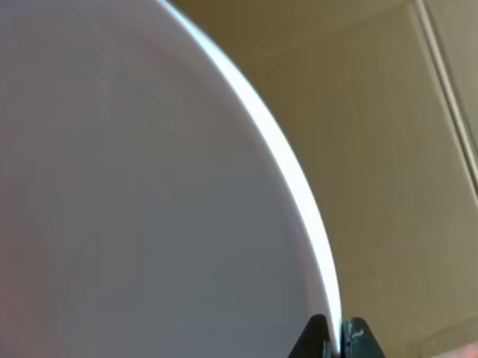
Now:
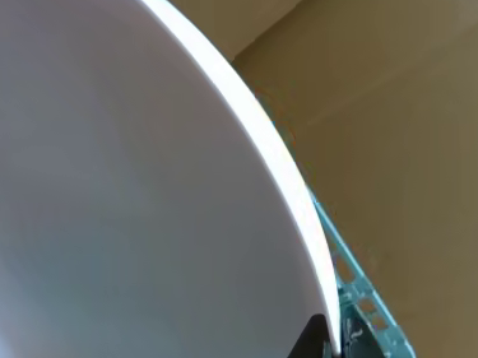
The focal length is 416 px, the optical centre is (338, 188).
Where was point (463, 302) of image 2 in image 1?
[352, 278]
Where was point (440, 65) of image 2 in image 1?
[360, 38]
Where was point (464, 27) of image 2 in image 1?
[388, 4]
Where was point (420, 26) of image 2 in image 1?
out of view
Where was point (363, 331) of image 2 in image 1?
on the gripper
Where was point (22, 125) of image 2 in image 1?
out of view
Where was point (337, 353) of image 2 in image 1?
on the gripper
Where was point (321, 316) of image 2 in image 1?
on the gripper
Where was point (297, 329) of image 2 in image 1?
on the gripper
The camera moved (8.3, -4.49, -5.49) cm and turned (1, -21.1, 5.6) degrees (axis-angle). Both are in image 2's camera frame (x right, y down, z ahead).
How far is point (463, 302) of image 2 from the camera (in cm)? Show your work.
Same point in image 1: (352, 278)
Lens distortion: small
With the camera's turn undone = (352, 278) rotated by (-1, 21.1, -5.6) degrees = (525, 284)
Parallax in x = 525 - 463 = 62 px
Pixels from centre = 525 - 338 = 187 px
Depth = (focal length × move right - pixels from centre × move ahead) / parallax = (416 × 8.3 - 187 × (-5.49)) / 62 = (3452.8 - (-1026.63)) / 62 = 4479.43 / 62 = 72.2 cm
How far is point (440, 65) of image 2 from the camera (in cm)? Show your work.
Same point in image 1: (360, 38)
Lens distortion: small
With the camera's turn undone = (360, 38) rotated by (-1, 21.1, -5.6) degrees = (507, 24)
Parallax in x = 507 - 440 = 67 px
Pixels from centre = 507 - 338 = 169 px
Depth = (focal length × move right - pixels from centre × move ahead) / parallax = (416 × 8.3 - 169 × (-5.49)) / 67 = (3452.8 - (-927.81)) / 67 = 4380.61 / 67 = 65.4 cm
